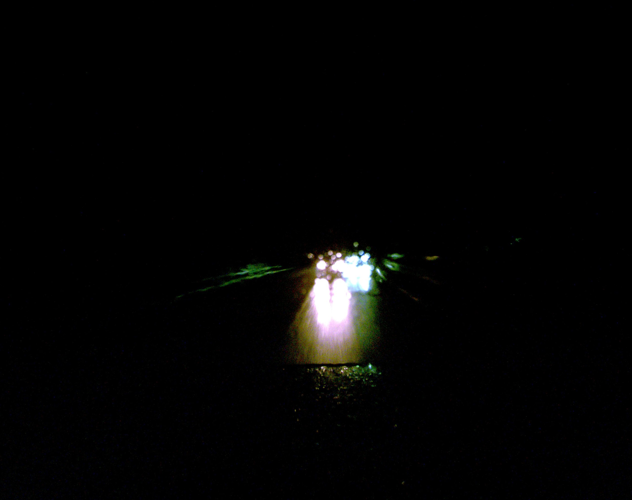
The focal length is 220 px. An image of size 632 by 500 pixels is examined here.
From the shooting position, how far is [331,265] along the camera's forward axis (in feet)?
50.7

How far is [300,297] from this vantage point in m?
8.13

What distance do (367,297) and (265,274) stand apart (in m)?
9.66

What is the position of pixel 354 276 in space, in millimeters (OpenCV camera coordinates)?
(2481, 1608, 14800)

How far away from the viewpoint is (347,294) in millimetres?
9010

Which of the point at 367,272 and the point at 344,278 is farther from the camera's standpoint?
the point at 367,272

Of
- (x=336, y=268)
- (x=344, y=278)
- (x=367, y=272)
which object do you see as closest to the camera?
(x=344, y=278)

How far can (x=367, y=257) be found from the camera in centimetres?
2869

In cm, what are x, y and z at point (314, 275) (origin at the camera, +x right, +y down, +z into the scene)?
(-22, 156, 1507)

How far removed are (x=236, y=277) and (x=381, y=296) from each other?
9.85 meters

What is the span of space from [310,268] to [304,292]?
12.5 metres

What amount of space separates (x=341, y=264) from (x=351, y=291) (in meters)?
6.11

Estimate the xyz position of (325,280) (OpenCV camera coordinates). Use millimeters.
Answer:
(474, 1692, 13282)

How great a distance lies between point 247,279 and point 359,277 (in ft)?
23.1

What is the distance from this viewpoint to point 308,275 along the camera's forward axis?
15.5 m

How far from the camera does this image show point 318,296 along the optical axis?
873 centimetres

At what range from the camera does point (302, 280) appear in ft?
42.0

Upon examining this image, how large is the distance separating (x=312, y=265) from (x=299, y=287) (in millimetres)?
15466

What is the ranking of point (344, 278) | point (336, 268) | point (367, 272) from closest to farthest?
point (344, 278), point (336, 268), point (367, 272)

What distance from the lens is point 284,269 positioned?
20.4 m

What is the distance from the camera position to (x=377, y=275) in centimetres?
1492
